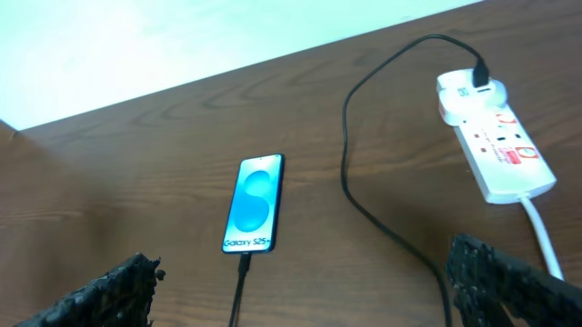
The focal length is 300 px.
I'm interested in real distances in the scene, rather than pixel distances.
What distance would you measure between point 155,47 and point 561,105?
726 millimetres

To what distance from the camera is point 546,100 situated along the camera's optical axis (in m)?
0.378

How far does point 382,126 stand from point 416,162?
82mm

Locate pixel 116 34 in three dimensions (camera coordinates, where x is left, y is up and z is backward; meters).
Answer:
(0.375, 0.278, -0.639)

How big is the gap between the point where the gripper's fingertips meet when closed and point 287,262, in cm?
28.4

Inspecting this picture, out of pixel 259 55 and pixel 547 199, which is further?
pixel 259 55

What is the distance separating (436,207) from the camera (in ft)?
1.127

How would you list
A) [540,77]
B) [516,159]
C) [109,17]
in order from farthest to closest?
[109,17]
[540,77]
[516,159]

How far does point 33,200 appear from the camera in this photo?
0.646m

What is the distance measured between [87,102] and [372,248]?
829mm

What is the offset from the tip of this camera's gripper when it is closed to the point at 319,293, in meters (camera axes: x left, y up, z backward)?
(-0.035, -0.113, -0.235)

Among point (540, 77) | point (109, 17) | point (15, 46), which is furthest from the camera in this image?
point (15, 46)

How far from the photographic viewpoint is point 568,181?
1.025 feet

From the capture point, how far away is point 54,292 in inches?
18.21

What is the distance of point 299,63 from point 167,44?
0.975ft

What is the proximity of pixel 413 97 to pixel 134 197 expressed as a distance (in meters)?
0.509

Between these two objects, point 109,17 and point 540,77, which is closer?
point 540,77

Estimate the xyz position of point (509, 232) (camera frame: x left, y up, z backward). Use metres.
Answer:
(-0.229, -0.073, -0.302)

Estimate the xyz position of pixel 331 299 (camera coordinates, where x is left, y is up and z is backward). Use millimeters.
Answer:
(-47, -151, -322)

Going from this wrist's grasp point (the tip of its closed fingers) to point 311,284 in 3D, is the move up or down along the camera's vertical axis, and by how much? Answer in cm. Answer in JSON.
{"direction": "down", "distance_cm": 10.7}

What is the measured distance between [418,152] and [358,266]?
175 mm

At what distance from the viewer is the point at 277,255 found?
373mm

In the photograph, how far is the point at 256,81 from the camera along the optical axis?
2.066 feet

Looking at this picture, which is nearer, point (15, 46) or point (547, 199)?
point (547, 199)

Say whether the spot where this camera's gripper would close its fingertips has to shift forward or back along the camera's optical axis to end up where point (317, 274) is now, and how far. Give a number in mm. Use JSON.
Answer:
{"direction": "forward", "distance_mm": 248}

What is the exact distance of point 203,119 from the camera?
2.006ft

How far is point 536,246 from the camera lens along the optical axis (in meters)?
0.287
